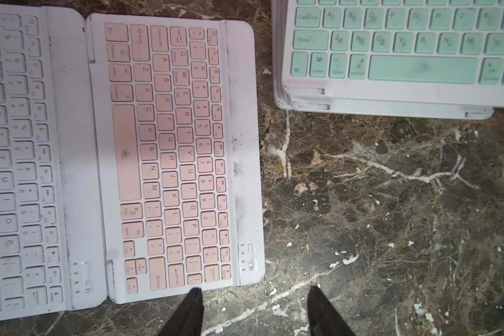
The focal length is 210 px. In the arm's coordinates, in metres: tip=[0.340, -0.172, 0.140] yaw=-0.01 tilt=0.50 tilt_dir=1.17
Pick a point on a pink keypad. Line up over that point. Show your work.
Pink keypad: at (179, 154)
Spot straight below the gripper: (229, 231)
Gap right in the picture ≈ -0.049 m
Gap up in the picture ≈ 0.075 m
Picture right, in the arm's axes = (cos(yaw), sin(yaw)) = (cos(-0.01), sin(-0.01)) = (1.000, -0.010)
Picture up, in the arm's axes = (-sin(yaw), cos(yaw)) = (0.010, 1.000)
Move = gap right × picture right + gap up × picture up = -0.049 × (1.000, -0.010) + 0.075 × (0.010, 1.000) = (-0.048, 0.075) m
Goal = tip + move = (0.340, -0.172) + (-0.048, 0.075) = (0.292, -0.097) m
Length of the move = √((-0.048)² + 0.075²) = 0.089 m
Lined up to begin with (within 0.02 m)? 0.089 ≥ 0.02, so no
